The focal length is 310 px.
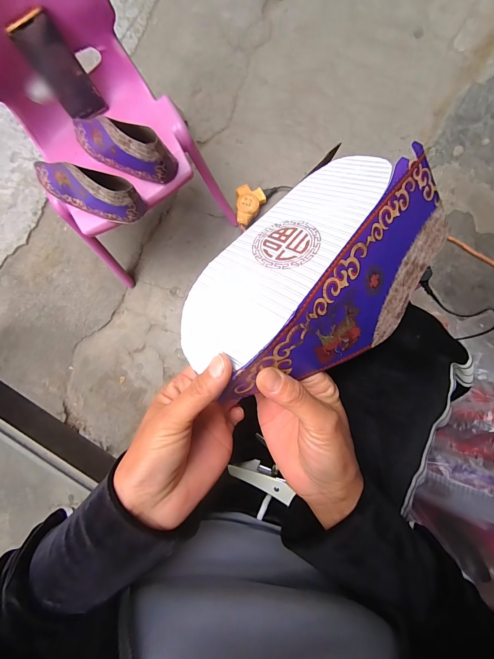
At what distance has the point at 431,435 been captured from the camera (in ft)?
1.04

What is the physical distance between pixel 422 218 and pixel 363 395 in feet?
0.54

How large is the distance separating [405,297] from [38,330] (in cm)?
93.1

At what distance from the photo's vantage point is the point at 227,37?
77.5 centimetres

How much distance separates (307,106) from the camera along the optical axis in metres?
0.77

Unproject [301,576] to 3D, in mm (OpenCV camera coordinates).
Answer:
(46, 207, 261)

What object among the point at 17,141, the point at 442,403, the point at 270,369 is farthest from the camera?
the point at 17,141

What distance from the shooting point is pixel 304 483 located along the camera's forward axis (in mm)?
245

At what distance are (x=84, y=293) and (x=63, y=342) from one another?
0.488ft

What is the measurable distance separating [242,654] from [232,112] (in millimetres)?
967

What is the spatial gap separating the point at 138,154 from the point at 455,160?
0.71 metres

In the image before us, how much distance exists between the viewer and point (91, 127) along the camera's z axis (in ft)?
1.85

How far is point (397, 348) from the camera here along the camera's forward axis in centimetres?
28.8

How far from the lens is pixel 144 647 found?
182mm

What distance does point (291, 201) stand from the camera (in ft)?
0.85

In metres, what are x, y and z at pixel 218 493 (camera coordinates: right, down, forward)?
(-0.033, 0.188, 0.356)

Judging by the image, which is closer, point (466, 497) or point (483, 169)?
point (466, 497)

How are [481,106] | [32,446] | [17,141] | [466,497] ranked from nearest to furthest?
1. [466,497]
2. [32,446]
3. [481,106]
4. [17,141]

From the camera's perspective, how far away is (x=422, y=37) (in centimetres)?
73.9

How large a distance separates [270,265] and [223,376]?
0.278ft

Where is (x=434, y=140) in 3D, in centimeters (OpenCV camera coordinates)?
(43.8, -44.1, 72.7)

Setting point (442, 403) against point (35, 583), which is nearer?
point (35, 583)

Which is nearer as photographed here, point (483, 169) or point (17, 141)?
point (483, 169)
